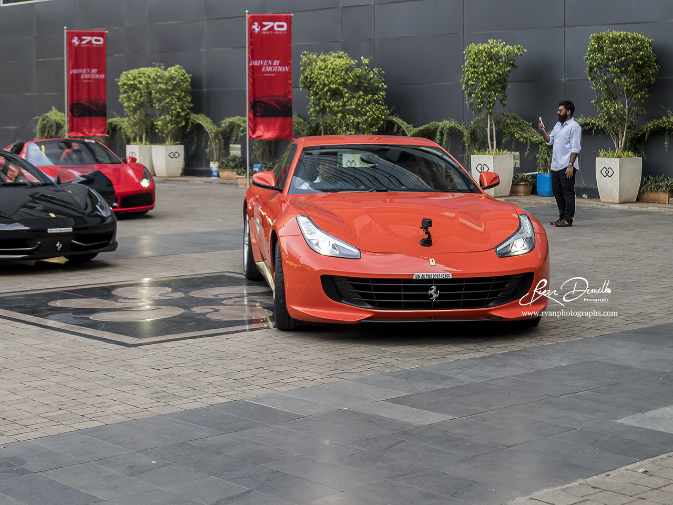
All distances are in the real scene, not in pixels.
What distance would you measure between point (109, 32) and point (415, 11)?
1268 centimetres

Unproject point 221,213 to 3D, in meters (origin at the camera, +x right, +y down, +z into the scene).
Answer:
(-2.09, -0.70, 16.88)

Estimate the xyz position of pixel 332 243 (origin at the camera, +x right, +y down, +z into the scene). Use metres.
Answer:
(-0.03, -0.07, 6.61)

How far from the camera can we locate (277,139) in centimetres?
2141

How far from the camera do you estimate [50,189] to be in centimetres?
1069

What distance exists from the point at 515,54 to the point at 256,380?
15774 millimetres

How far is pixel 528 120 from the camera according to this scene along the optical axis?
20721mm

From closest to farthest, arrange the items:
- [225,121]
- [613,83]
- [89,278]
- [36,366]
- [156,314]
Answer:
[36,366]
[156,314]
[89,278]
[613,83]
[225,121]

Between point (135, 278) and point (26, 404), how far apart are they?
4637mm

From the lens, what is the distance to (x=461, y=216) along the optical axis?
697cm

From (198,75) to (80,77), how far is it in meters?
3.91

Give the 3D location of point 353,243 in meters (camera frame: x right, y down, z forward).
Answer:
(0.12, -0.06, 6.57)

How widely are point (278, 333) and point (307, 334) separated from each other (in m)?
0.21

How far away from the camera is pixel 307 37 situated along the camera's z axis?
25229 mm

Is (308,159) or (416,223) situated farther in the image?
(308,159)

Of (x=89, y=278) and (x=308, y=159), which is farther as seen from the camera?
(x=89, y=278)

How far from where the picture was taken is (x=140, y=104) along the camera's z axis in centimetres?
2760

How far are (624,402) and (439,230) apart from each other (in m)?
2.16

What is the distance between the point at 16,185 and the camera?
1069cm

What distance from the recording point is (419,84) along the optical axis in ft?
74.5

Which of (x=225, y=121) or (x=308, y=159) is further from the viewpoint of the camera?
(x=225, y=121)

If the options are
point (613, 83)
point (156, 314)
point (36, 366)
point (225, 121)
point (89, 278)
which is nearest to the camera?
point (36, 366)

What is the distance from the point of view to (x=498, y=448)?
13.9ft
